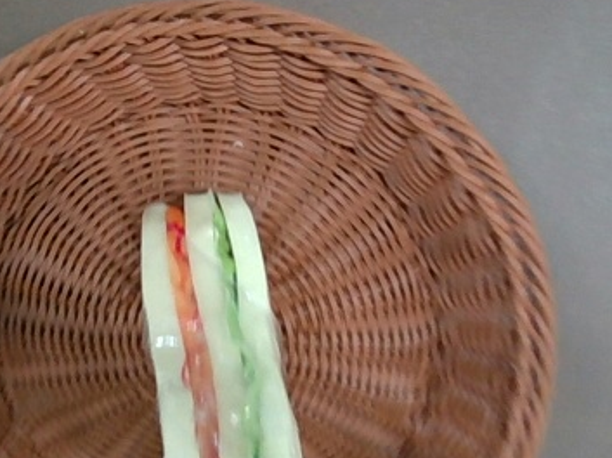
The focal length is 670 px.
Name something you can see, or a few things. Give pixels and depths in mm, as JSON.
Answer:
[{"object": "sandwich", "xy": [221, 387], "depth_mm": 240}, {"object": "basket", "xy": [13, 287], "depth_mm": 318}]

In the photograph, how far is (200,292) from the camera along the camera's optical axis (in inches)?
9.91

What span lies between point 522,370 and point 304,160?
5.14 inches

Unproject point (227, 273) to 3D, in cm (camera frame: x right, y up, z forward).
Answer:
(-3.1, -1.7, 26.0)

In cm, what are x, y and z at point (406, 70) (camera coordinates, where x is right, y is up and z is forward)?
(3.8, 6.1, 26.6)

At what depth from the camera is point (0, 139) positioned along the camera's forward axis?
280 mm

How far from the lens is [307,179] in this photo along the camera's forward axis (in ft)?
1.025

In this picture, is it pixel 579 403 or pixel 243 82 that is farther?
pixel 579 403

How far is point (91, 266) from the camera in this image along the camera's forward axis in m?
0.314

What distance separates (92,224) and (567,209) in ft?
0.739

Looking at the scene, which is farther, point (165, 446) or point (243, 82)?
point (243, 82)

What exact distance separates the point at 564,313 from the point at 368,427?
110mm

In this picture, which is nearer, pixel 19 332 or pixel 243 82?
pixel 243 82

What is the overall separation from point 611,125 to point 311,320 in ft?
0.544

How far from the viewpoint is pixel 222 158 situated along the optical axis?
12.22 inches

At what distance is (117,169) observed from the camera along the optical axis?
310mm

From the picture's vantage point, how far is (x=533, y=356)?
0.921ft

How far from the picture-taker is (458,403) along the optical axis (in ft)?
1.019
